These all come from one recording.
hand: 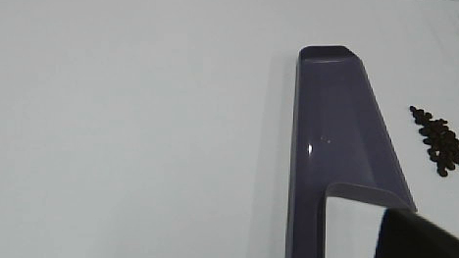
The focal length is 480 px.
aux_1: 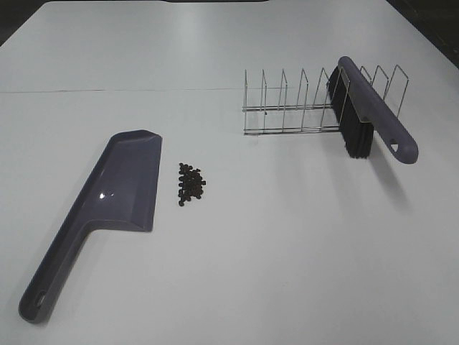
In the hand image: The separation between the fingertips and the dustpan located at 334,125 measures 40.3 centimetres.
